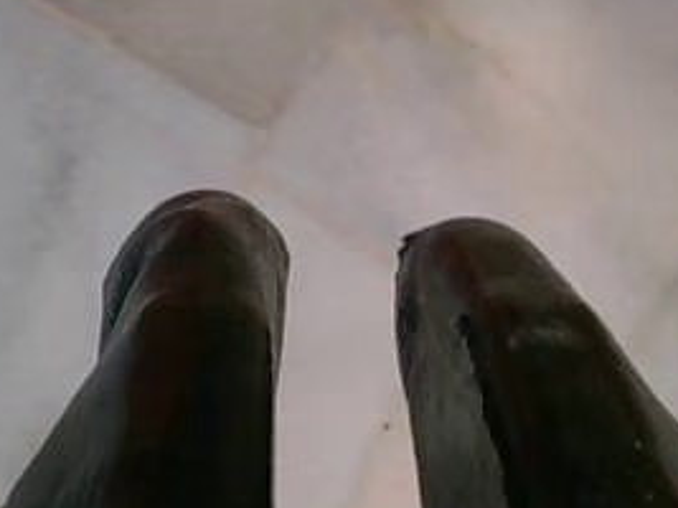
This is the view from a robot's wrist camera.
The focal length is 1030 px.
- Would you say the spot at pixel (x=41, y=36) lies more than 200cm from where the camera is?
(A) Yes
(B) No
- B
- Please verify whether the lens is less than 91cm from the spot at pixel (x=646, y=46).
(A) No
(B) Yes
- B
- What depth would a depth sensor at the camera report for the spot at pixel (x=171, y=46)?
(A) 45.7cm
(B) 95.4cm
(C) 31.7cm
(D) 66.1cm
- D
- please estimate depth for the spot at pixel (x=605, y=105)
(A) 35.5cm
(B) 70.4cm
(C) 139.6cm
(D) 17.9cm
- B
- how far is the spot at pixel (x=656, y=227) from the spot at pixel (x=605, y=105) in real life
(A) 2.9cm
(B) 5.1cm
(C) 8.9cm
(D) 15.7cm
- C
- Tell me how much more distant the spot at pixel (x=656, y=227) is than the spot at pixel (x=267, y=257).
(A) 101.9cm
(B) 35.9cm
(C) 60.5cm
- C
- What is the distance between the camera and the spot at pixel (x=135, y=107)?
(A) 171.2cm
(B) 276.4cm
(C) 106.1cm
(D) 65.7cm
- D
- Estimate the distance that separates the spot at pixel (x=646, y=46) and the spot at pixel (x=135, y=107).
(A) 34.9cm
(B) 52.6cm
(C) 79.4cm
- A
